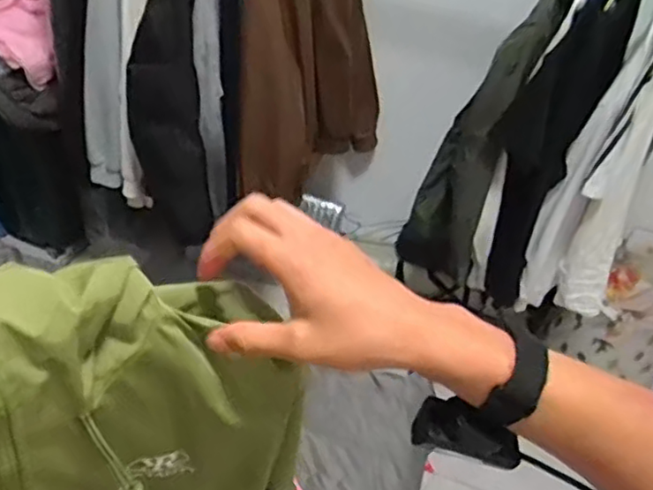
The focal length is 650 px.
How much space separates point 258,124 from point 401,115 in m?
0.641

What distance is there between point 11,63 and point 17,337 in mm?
1732

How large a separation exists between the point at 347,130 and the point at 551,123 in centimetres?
71.6

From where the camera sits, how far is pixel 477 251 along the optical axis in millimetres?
1625

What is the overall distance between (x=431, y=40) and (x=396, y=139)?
31.8cm

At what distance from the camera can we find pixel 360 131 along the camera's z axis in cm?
202.8

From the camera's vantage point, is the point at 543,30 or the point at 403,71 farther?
the point at 403,71

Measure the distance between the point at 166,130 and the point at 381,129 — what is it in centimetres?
79.8

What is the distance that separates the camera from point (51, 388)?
1.098 ft

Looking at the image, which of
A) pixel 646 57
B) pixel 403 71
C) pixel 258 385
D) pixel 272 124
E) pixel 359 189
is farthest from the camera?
pixel 359 189

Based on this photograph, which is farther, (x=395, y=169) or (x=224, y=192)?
(x=395, y=169)

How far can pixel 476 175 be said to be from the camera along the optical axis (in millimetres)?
1497

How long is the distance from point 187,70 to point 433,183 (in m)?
0.643

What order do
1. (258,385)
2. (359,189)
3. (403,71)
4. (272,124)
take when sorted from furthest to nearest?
(359,189), (403,71), (272,124), (258,385)

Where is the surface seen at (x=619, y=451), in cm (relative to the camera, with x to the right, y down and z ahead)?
(18.0, 12.7, 39.0)

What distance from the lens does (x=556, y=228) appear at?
150.2cm

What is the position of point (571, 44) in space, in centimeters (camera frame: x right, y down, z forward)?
(48.7, -39.4, 133.0)

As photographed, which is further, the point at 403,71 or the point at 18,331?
the point at 403,71

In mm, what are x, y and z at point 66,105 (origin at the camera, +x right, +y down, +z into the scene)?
(-722, -382, 1823)

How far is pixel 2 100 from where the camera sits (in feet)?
6.419

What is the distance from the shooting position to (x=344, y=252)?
1.329 ft

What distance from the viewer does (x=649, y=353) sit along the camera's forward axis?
177.8 cm

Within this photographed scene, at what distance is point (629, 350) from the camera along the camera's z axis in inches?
70.96
